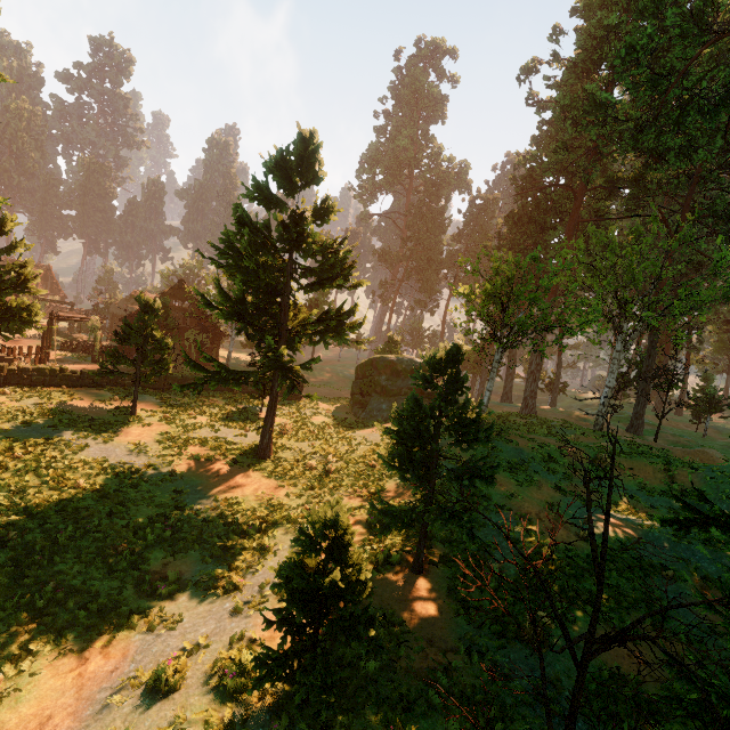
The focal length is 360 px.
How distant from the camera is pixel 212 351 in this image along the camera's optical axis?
3722 centimetres

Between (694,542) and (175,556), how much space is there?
17707 millimetres

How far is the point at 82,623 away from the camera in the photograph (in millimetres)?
8289

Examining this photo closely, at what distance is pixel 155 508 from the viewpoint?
41.2ft

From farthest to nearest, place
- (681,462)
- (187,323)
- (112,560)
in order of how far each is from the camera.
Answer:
1. (187,323)
2. (681,462)
3. (112,560)

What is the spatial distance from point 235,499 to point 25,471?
712 cm

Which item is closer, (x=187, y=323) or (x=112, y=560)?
(x=112, y=560)

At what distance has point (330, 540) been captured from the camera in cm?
639

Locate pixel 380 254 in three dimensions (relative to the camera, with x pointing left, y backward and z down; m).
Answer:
(-2.52, -59.78, -18.03)

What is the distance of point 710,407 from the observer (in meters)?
36.7

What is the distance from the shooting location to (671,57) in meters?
27.3

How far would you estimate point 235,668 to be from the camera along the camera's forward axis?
6.42 metres

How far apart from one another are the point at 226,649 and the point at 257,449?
435 inches

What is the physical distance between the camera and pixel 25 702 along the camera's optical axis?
6551mm

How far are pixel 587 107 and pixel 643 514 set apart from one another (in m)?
24.3

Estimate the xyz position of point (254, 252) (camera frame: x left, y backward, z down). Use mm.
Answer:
(4660, -15453, -4757)

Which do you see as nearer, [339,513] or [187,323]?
[339,513]

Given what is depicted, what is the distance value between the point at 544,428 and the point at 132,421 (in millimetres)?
26954

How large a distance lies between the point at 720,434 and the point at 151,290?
85.4m

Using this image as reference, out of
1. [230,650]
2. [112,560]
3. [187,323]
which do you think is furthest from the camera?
[187,323]

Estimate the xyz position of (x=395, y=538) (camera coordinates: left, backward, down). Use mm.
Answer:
(-936, -11305, 5387)

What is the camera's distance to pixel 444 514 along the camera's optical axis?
28.2ft
